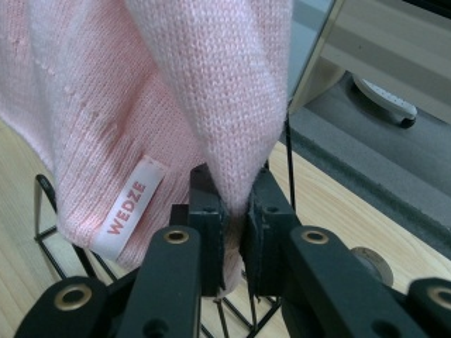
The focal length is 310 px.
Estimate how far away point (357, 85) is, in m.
1.64
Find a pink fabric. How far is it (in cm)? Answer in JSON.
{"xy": [123, 80], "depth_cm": 11.4}
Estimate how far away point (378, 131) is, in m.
1.50
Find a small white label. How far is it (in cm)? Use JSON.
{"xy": [133, 200], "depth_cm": 12.9}
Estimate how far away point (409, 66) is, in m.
1.06
